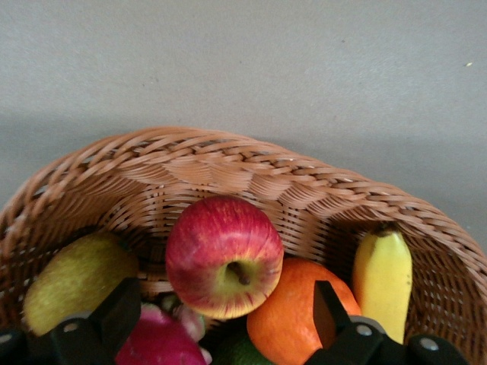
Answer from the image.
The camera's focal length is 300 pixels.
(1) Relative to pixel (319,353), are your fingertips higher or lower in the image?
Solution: Higher
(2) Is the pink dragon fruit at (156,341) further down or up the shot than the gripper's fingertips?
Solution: Down
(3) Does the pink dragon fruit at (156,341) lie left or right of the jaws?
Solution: Left
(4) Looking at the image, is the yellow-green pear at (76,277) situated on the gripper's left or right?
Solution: Left
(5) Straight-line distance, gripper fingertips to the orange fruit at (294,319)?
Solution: Approx. 4 cm
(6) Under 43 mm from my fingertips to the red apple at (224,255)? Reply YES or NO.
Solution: YES
